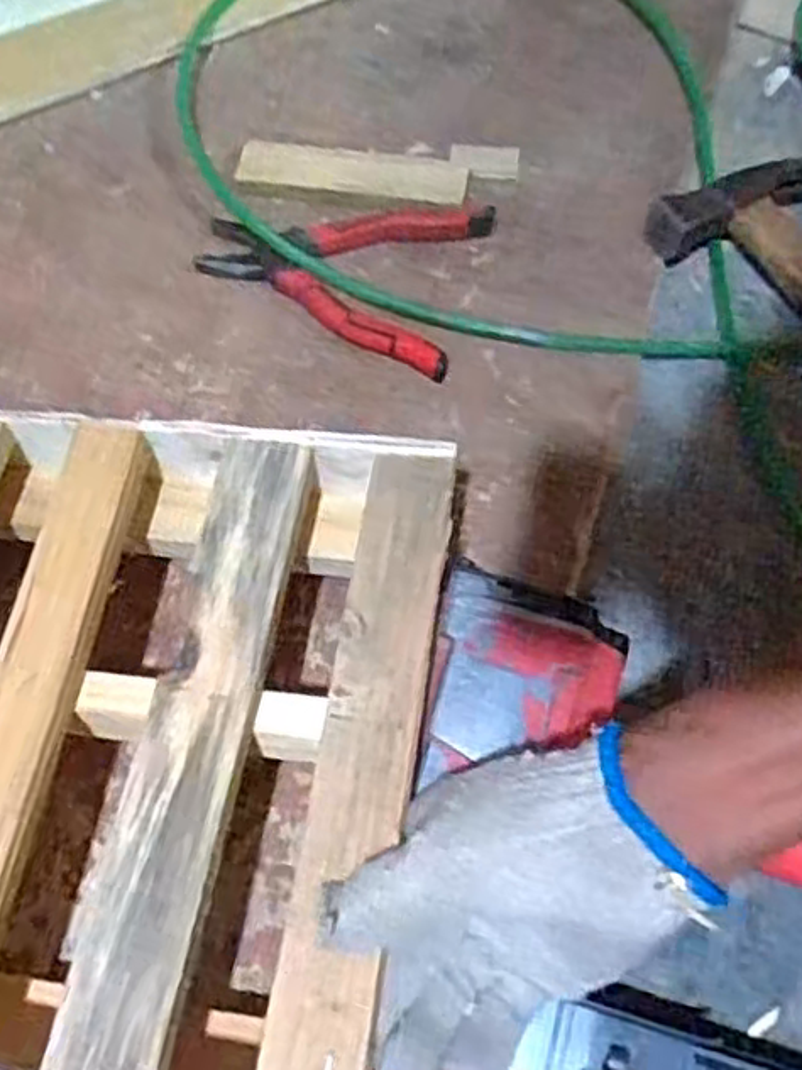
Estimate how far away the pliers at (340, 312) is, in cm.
65.1
